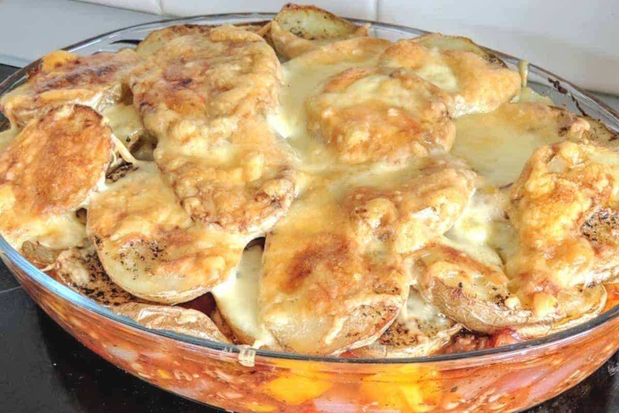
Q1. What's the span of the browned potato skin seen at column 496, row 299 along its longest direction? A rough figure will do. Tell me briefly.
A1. It's 7 centimeters long.

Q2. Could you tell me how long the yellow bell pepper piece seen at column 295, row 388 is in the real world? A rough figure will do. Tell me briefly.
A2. Estimated 3 centimeters.

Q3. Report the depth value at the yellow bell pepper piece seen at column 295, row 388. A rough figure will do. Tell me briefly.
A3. 46 centimeters.

